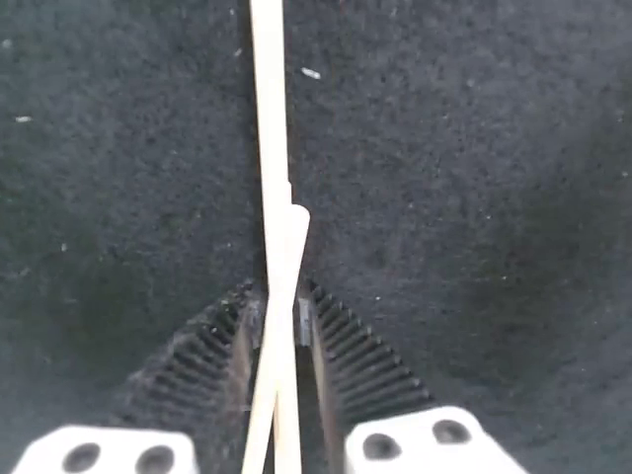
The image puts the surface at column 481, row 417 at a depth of 13.3 cm.
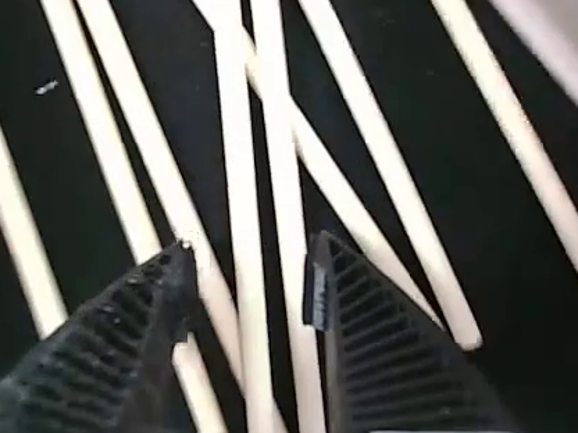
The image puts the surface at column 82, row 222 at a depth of 13.2 cm.
